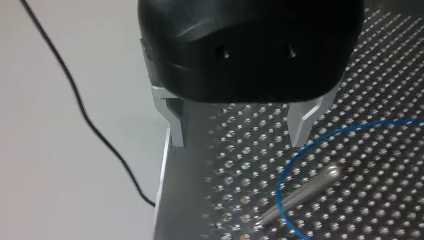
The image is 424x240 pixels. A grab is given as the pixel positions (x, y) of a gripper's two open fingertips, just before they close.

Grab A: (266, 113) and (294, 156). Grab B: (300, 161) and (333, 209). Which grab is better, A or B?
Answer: B

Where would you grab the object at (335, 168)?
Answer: [[300, 156], [331, 217]]

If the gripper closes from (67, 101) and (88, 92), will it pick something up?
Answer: Yes

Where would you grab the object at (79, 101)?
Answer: [[63, 89], [83, 82]]

